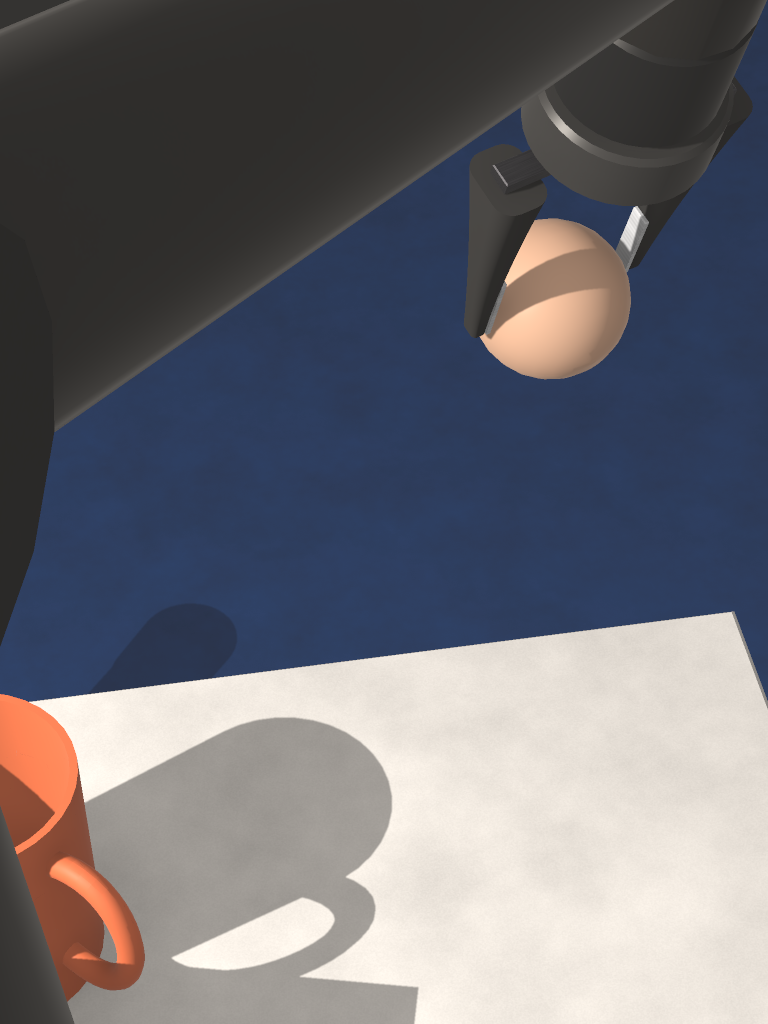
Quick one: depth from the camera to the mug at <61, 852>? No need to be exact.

~80 centimetres

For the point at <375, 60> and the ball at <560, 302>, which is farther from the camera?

the ball at <560, 302>

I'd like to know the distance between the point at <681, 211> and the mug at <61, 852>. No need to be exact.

~175 centimetres

